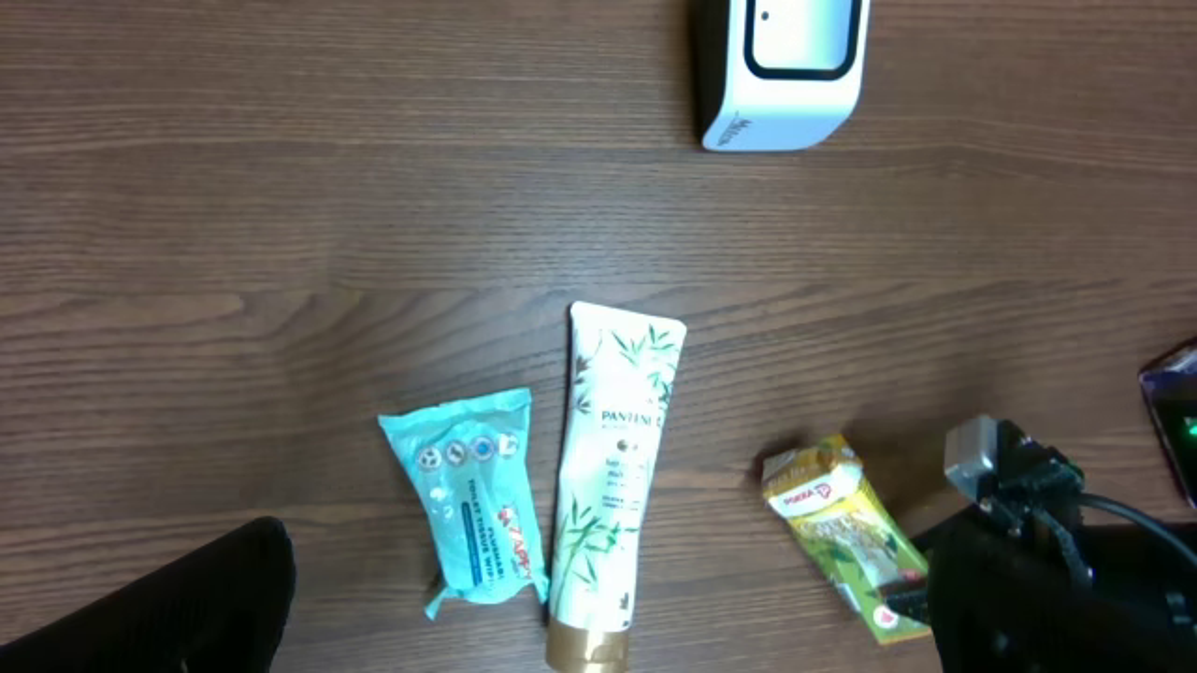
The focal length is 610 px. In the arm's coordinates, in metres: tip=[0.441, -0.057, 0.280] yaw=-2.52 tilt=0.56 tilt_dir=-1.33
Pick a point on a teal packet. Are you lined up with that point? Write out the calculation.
Teal packet: pixel (459, 440)
Going straight down, the gripper lands at: (494, 422)
Error right in the image ~ -0.019 m
Error up in the image ~ -0.010 m
Image right, in the arm's axes = (cos(yaw), sin(yaw)) = (cos(-2.52), sin(-2.52)) = (-0.813, -0.582)
Image up, in the arm's axes = (-sin(yaw), cos(yaw)) = (0.582, -0.813)
Move = error right * image right + error up * image up = -0.019 * (-0.813, -0.582) + (-0.010) * (0.582, -0.813) = (0.010, 0.019) m
New position = tip + move = (0.441, -0.057) + (0.010, 0.019) = (0.451, -0.038) m
Distance to move = sqrt(0.010**2 + 0.019**2) = 0.021 m
Lined up (within 0.02 m)? 0.021 >= 0.02, so no
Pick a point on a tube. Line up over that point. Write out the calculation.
Tube: pixel (625, 343)
Going straight down, the gripper lands at: (494, 422)
Error right in the image ~ 0.079 m
Error up in the image ~ 0.048 m
Image right, in the arm's axes = (cos(yaw), sin(yaw)) = (cos(-2.52), sin(-2.52)) = (-0.813, -0.582)
Image up, in the arm's axes = (-sin(yaw), cos(yaw)) = (0.582, -0.813)
Move = error right * image right + error up * image up = 0.079 * (-0.813, -0.582) + 0.048 * (0.582, -0.813) = (-0.036, -0.085) m
New position = tip + move = (0.441, -0.057) + (-0.036, -0.085) = (0.405, -0.142) m
Distance to move = sqrt((-0.036)**2 + (-0.085)**2) = 0.092 m
Lined up to begin with (within 0.02 m)? 0.092 >= 0.02, so no
